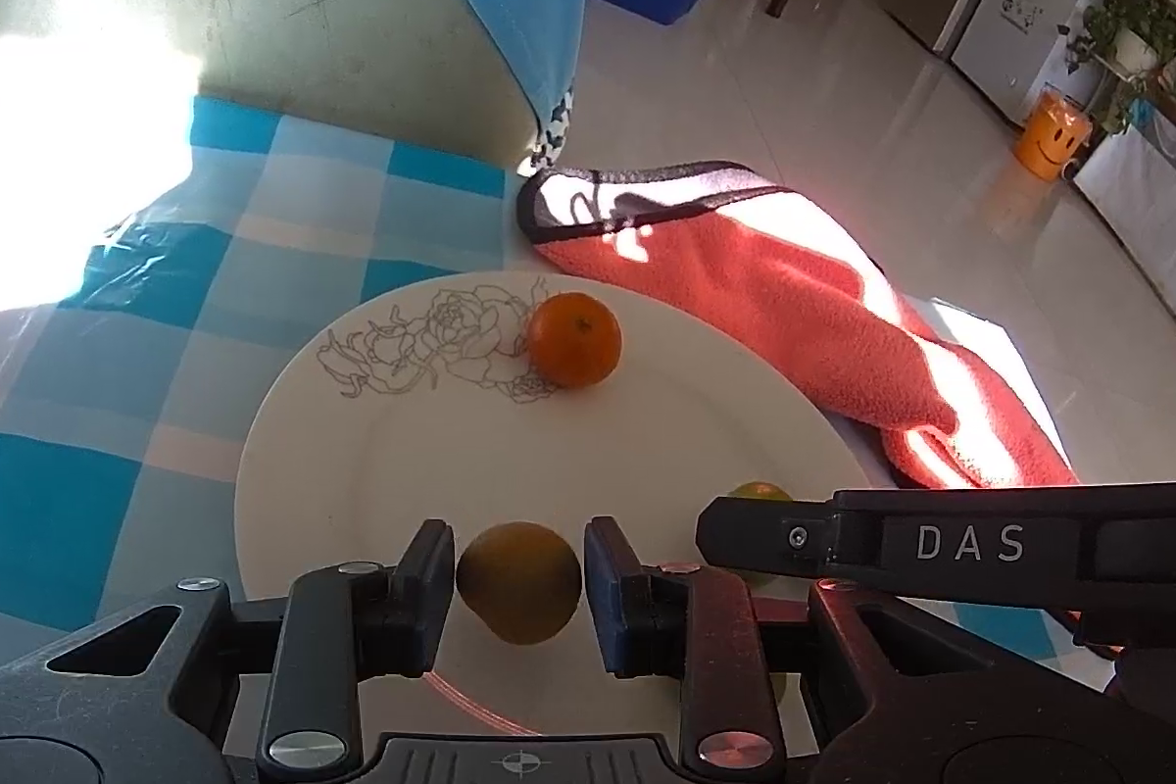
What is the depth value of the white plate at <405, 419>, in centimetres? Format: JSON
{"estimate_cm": 22.2}

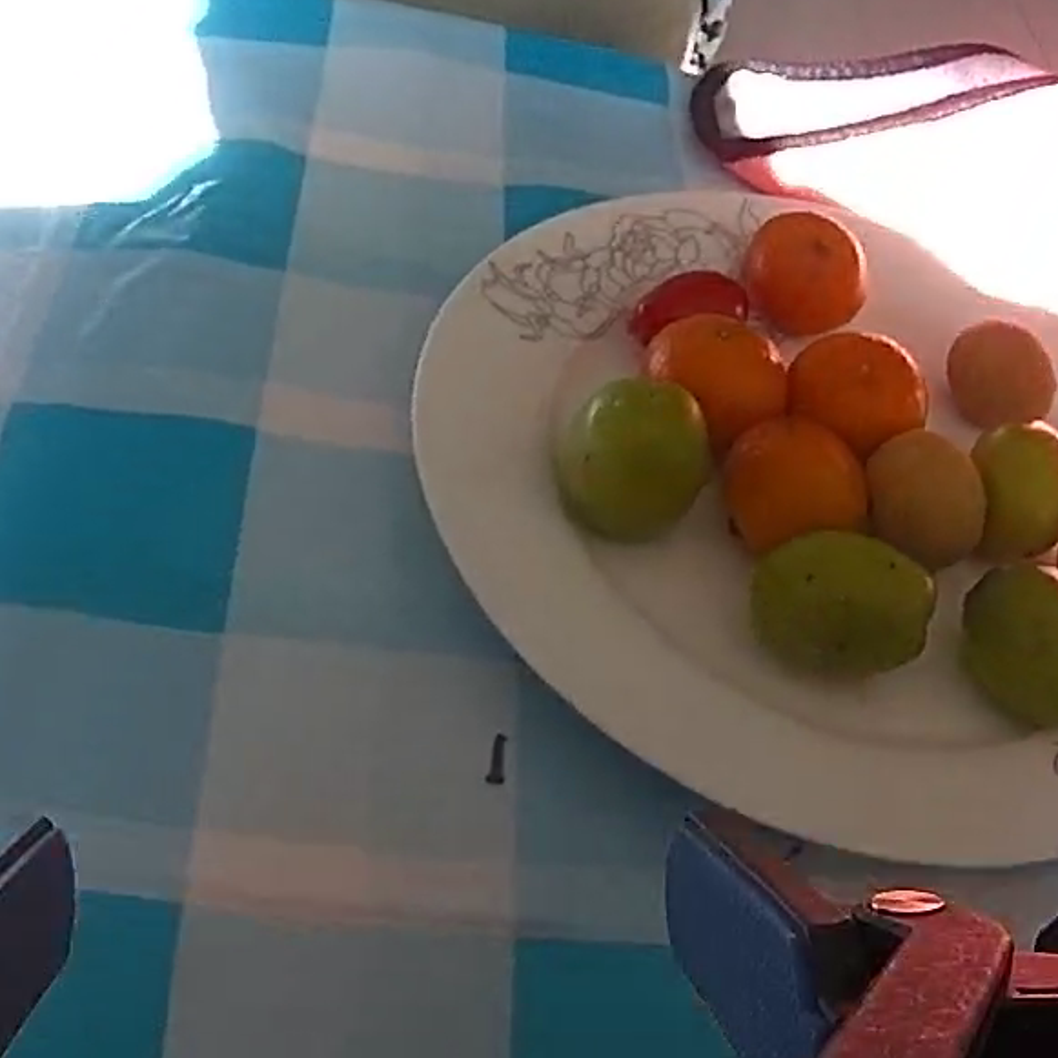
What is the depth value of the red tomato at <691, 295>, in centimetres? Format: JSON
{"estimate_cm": 31.3}

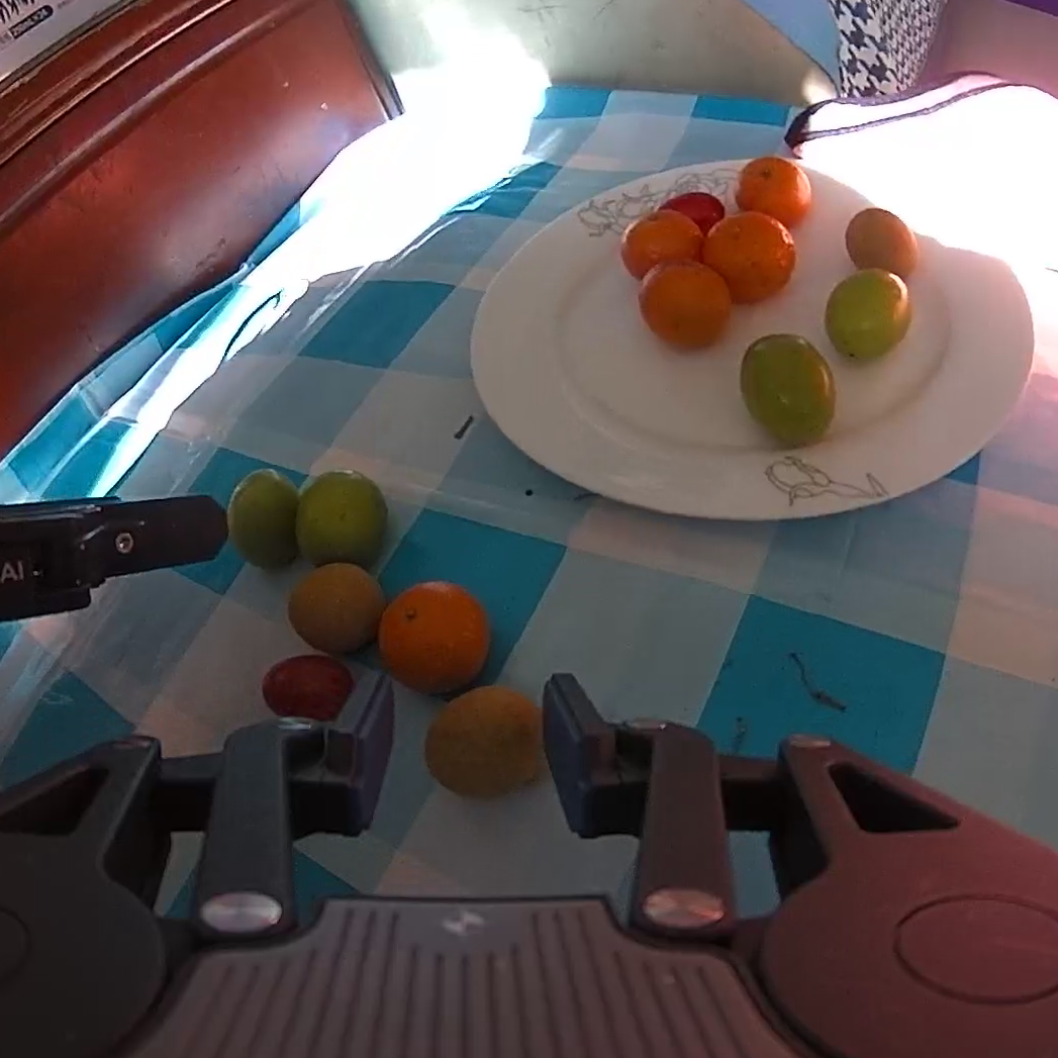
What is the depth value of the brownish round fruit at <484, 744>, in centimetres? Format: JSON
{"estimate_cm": 17.2}

